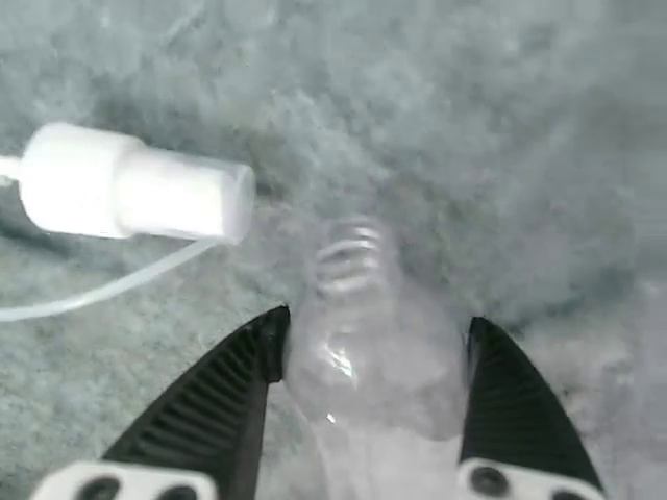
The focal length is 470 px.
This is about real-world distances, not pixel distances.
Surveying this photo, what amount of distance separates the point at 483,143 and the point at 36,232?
11.6 centimetres

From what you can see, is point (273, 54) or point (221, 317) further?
point (221, 317)

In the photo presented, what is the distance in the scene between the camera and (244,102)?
10.4 centimetres

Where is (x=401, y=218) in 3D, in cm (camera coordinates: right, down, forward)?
(1.4, -0.8, 11.3)

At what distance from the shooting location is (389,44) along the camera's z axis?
96 mm

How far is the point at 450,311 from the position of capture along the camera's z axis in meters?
0.118

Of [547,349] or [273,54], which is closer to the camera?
[273,54]

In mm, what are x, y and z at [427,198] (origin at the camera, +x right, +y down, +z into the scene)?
(20, -12, 110)

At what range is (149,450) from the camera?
0.083 meters

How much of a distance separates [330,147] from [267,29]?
27 mm

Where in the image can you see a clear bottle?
(370, 375)

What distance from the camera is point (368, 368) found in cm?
11.8

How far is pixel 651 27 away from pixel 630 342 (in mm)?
78

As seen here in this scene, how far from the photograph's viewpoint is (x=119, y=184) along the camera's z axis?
0.095m

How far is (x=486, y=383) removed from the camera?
0.101 meters

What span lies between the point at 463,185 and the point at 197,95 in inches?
2.48

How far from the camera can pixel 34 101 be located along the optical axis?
0.353 ft

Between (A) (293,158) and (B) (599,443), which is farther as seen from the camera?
(B) (599,443)
